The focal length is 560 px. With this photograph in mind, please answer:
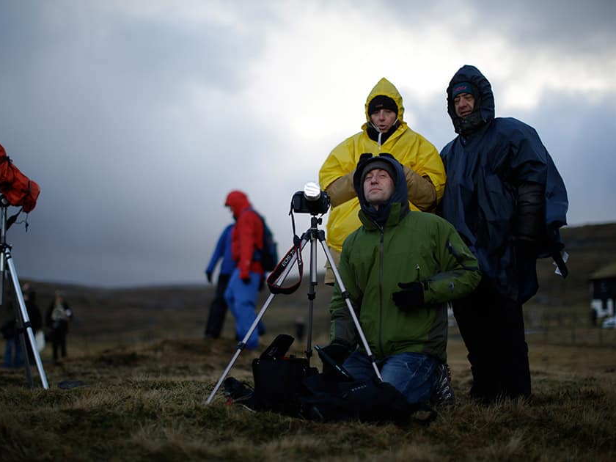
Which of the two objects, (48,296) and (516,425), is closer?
(516,425)

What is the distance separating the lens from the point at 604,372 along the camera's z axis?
9.27 m

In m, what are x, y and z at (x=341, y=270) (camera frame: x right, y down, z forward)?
(0.28, 0.33, 4.63)

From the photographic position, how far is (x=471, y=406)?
428 cm

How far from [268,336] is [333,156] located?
2236cm

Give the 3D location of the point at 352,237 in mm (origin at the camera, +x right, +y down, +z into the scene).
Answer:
(369, 58, 4651)

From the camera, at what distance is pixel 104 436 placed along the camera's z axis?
3149 millimetres

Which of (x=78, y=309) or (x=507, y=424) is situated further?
(x=78, y=309)

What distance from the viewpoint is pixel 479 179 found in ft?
16.2

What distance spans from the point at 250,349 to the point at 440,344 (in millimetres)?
7757

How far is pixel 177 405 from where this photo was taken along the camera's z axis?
12.6 ft

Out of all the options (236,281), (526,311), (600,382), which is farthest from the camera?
(526,311)

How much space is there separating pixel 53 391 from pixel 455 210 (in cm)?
378

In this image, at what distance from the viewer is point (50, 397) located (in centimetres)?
438

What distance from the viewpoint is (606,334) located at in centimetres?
2170

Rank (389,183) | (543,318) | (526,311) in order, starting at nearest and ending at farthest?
(389,183)
(543,318)
(526,311)

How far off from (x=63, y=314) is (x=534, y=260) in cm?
1335

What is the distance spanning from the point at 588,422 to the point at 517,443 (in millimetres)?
990

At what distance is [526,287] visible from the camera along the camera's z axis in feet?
16.2

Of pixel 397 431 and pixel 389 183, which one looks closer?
pixel 397 431

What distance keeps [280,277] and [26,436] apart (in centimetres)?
205

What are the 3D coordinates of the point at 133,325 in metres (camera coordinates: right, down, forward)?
(-17.20, 9.27, 54.89)

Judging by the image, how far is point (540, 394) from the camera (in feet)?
17.4
